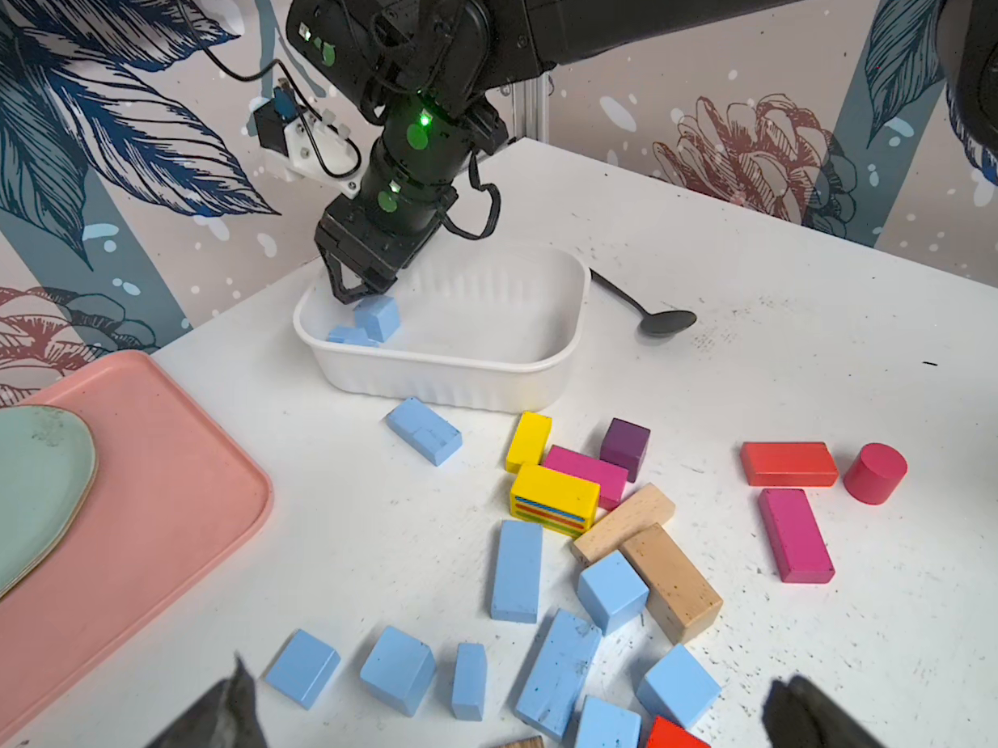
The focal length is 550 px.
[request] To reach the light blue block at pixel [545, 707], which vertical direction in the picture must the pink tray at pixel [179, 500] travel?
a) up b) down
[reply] b) down
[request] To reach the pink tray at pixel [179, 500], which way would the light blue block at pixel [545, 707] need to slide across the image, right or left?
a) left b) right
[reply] a) left
